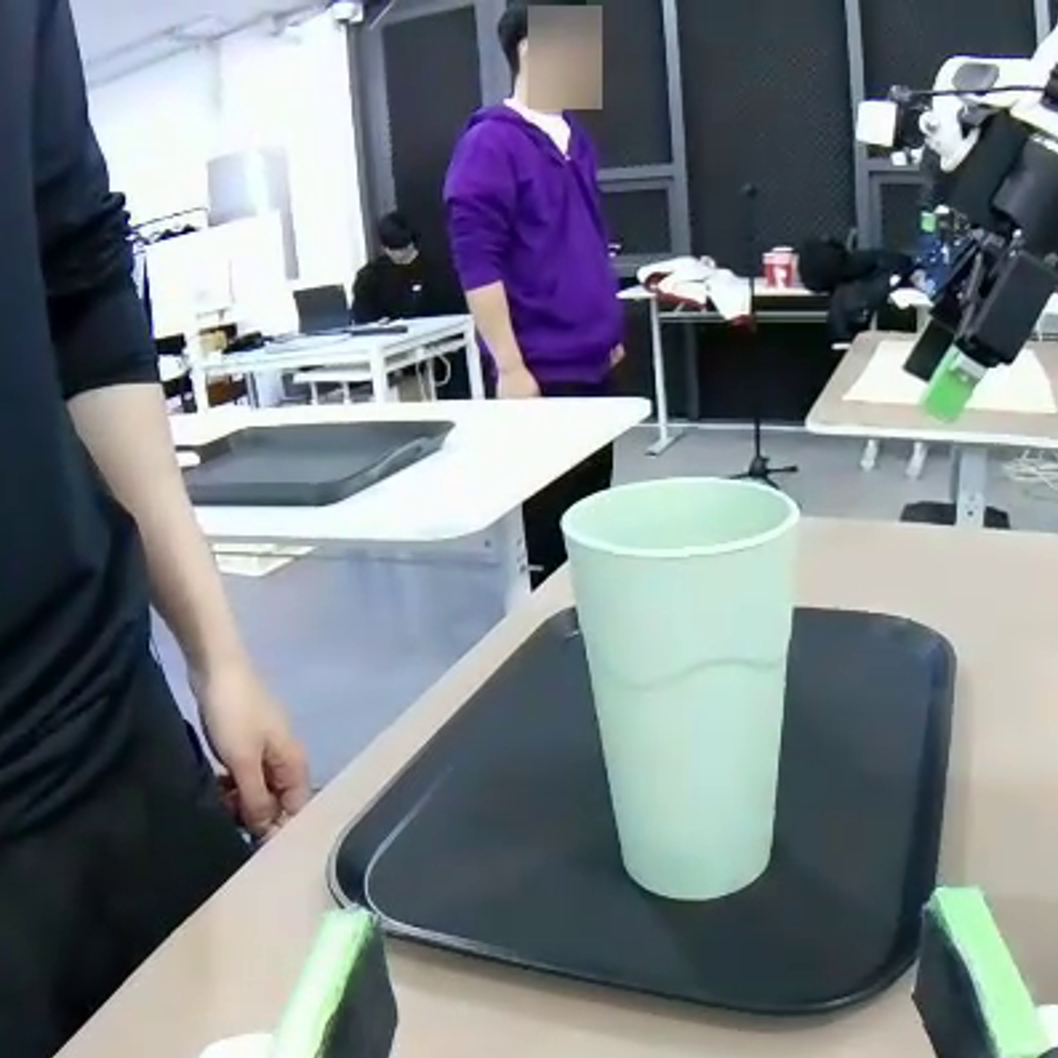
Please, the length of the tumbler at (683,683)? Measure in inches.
It measures roughly 6.9 in.
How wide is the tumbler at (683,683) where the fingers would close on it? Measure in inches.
Probably around 2.9 in.
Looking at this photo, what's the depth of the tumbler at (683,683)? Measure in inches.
It's about 13.5 in away.
